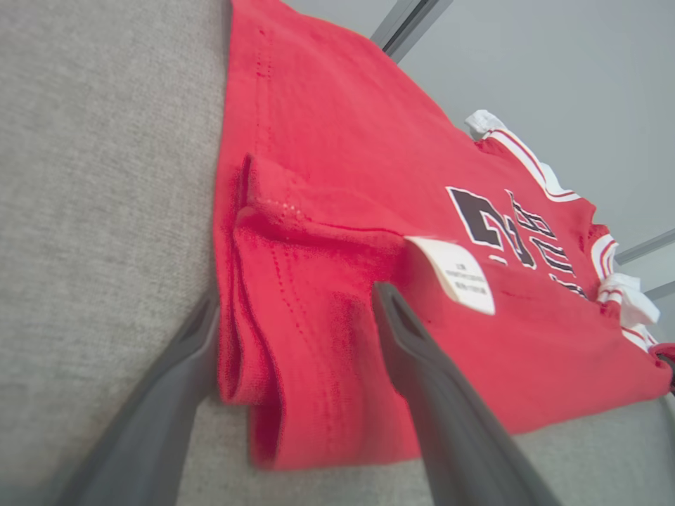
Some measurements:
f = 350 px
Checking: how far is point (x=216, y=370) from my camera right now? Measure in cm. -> 7.9 centimetres
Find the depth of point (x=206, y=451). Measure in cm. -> 7.4 centimetres
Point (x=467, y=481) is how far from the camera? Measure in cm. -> 5.9 centimetres
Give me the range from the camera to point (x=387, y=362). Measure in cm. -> 8.9 centimetres
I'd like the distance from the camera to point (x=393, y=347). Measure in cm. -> 8.5 centimetres
